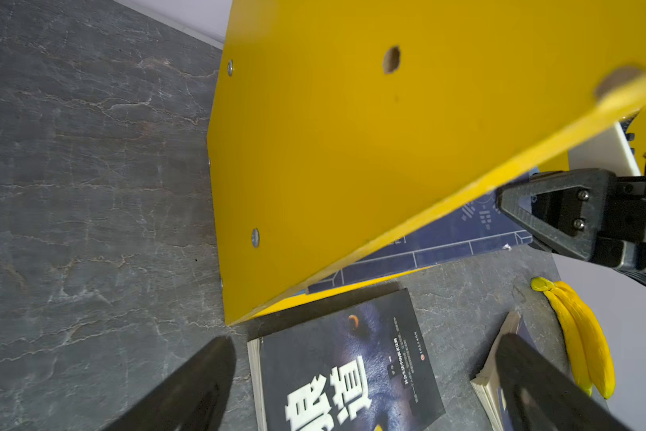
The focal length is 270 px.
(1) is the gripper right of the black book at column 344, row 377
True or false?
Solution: true
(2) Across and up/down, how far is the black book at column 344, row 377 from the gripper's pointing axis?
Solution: It's 1.4 cm to the left and 18.8 cm down in the gripper's frame.
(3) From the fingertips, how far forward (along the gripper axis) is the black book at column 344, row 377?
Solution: Estimated 10.8 cm.
